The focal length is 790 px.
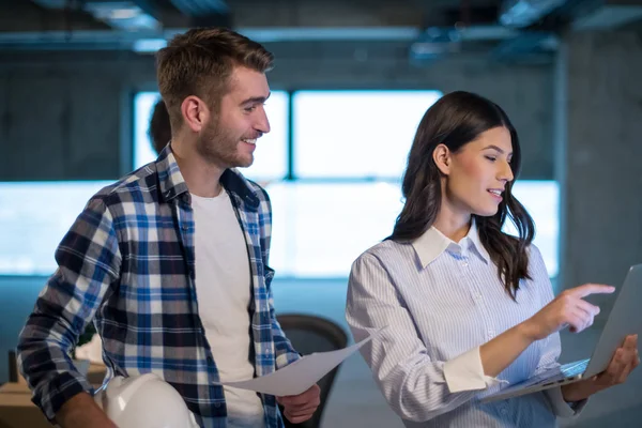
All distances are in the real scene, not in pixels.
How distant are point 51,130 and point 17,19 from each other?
267 cm

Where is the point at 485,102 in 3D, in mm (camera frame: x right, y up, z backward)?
(367, 250, -1762)

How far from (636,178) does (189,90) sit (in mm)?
6260

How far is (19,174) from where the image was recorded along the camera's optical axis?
1116 centimetres

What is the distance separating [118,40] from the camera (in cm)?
855

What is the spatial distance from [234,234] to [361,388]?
12.6 feet

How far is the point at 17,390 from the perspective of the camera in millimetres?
2145

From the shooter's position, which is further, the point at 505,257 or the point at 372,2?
the point at 372,2

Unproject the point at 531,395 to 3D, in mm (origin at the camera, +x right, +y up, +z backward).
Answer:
(449, -387, -1682)

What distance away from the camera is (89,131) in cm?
1117

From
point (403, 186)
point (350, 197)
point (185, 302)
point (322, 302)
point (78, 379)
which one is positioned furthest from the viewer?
point (350, 197)

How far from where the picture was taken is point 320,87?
1101 centimetres

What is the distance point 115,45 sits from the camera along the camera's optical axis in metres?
8.93

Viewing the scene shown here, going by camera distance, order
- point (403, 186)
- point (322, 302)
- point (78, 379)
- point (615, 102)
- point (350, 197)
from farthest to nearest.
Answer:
point (350, 197) → point (322, 302) → point (615, 102) → point (403, 186) → point (78, 379)

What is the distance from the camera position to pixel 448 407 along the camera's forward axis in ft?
5.05

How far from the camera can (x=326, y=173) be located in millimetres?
10914

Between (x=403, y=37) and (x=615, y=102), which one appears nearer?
(x=615, y=102)

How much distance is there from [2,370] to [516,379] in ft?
14.5

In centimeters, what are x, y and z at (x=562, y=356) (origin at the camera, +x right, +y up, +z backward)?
(161, -95, -526)

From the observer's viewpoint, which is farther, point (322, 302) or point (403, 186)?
point (322, 302)

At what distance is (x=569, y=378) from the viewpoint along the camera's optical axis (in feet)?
4.58

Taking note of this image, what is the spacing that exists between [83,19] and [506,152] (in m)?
7.71

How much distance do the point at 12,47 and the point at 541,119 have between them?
696 centimetres
